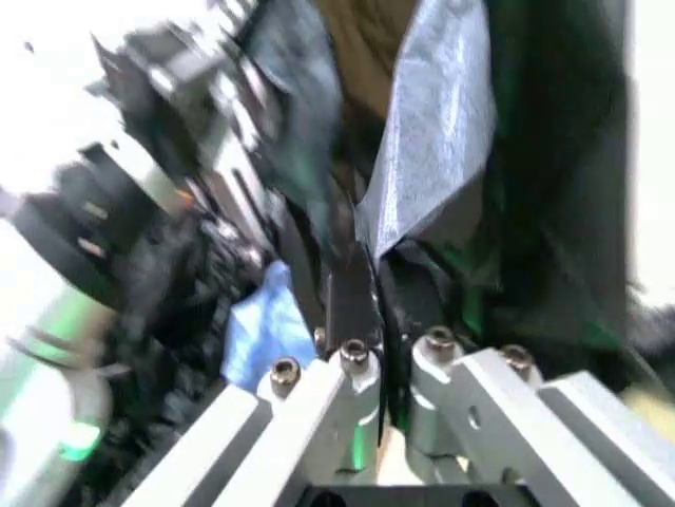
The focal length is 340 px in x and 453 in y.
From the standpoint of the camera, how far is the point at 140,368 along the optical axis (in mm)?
771

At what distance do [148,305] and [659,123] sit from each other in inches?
35.21

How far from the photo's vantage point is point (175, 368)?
33.00 inches

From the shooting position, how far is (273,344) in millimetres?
710

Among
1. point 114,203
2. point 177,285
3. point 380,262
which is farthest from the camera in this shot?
point 177,285

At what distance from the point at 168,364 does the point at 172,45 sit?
75.5 cm

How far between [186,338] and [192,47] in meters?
0.755

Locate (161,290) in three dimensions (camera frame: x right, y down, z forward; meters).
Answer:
(-0.404, 0.063, 0.800)

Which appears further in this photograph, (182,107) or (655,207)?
(655,207)

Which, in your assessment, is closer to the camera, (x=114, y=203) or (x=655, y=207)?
(x=114, y=203)

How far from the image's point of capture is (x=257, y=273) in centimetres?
76.5

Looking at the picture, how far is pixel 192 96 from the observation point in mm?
212

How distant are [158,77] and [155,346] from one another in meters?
0.718

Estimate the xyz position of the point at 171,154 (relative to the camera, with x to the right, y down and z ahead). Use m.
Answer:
(-0.107, -0.049, 0.224)

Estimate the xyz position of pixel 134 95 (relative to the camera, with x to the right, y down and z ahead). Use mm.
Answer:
(-121, -72, 206)

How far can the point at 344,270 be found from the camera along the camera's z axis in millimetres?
122

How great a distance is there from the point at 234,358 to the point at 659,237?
696 mm

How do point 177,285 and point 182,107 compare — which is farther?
point 177,285

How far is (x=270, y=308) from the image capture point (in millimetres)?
707

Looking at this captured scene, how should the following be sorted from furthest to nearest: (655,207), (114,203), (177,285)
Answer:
(177,285) → (655,207) → (114,203)

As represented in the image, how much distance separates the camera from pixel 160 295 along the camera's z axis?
79.9 centimetres

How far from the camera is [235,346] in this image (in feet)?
2.313

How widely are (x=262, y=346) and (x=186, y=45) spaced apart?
55.5 cm
